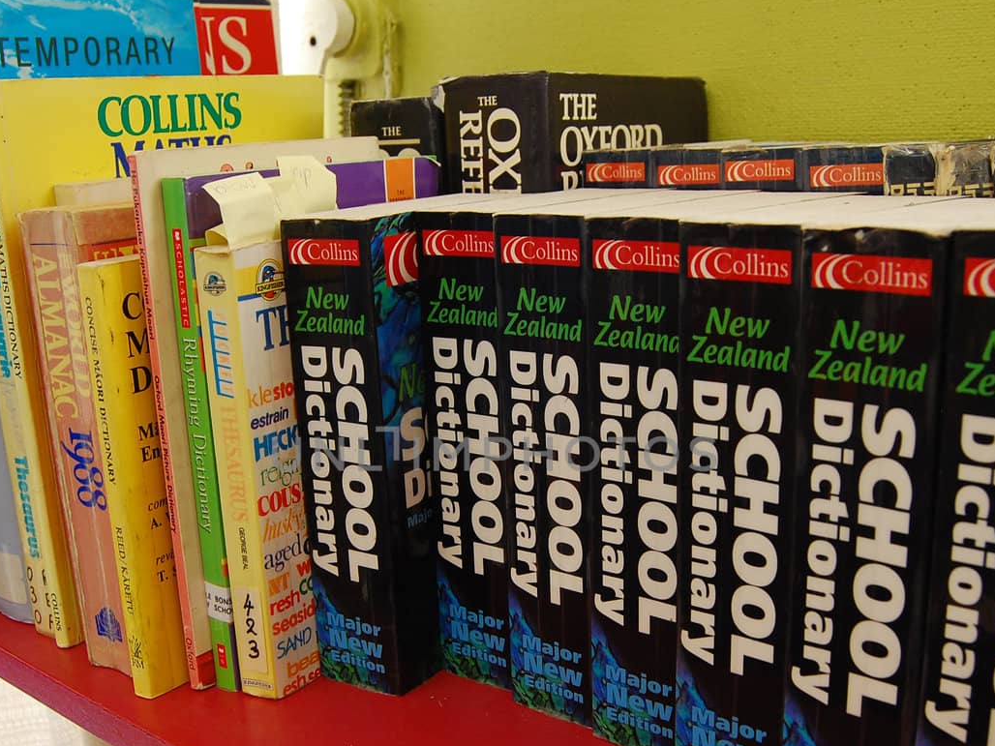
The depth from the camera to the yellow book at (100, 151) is 53.0 cm.
